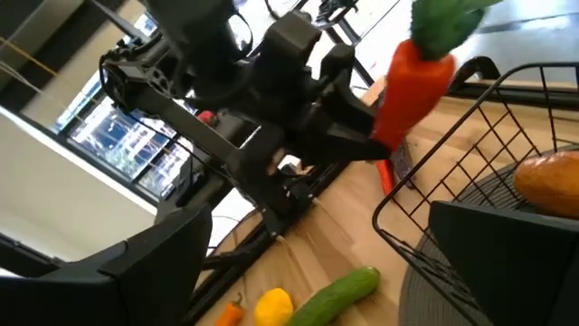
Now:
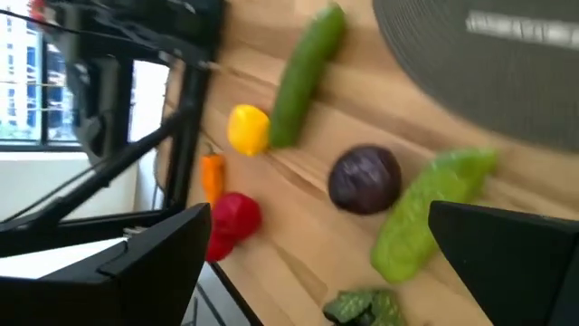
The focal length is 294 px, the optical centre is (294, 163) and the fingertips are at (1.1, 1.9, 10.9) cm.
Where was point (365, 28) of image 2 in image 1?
[389, 299]
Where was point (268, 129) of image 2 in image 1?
[285, 324]
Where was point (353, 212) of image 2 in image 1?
out of view
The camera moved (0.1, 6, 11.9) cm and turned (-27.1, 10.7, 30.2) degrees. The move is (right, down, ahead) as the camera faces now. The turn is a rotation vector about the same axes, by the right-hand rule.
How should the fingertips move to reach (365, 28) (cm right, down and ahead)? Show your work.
In image 1: (389, 299)
Lens distortion: small
With the camera's turn undone = (389, 299) rotated by (27.1, -10.7, -30.2) degrees = (344, 110)
Disparity in y = 110 - 28 = 82 px
Pixels from centre = 110 - 163 = -53 px
Depth = (focal length * move down - pixels from centre * move ahead) / disparity = (294 * 6 - (-53) * 11.9) / 82 = (1764 - (-630.7)) / 82 = 2394.7 / 82 = 29.2 cm
Right of the camera = (x - centre x) * depth / focal length = (365 - 294) * 29.2 / 294 = 7.1 cm
Down from the camera = (y - centre y) * depth / focal length = (28 - 163) * 29.2 / 294 = -13.4 cm
Offset = (right, down, depth) - fingertips = (7.1, -13.4, 29.2) - (1.1, 1.9, 10.9) = (6.0, -15.3, 18.3) cm
Between the fingers? no
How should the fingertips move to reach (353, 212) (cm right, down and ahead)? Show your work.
In image 1: out of view, so can't triangulate
Depth by eye: about 24.2 cm
Right of the camera = (x - centre x) * depth / focal length = (353 - 294) * 24.2 / 294 = 4.9 cm
Down from the camera = (y - centre y) * depth / focal length = (212 - 163) * 24.2 / 294 = 4.0 cm
Offset = (right, down, depth) - fingertips = (4.9, 4.0, 24.2) - (1.1, 1.9, 10.9) = (3.8, 2.1, 13.3) cm
Between the fingers? no
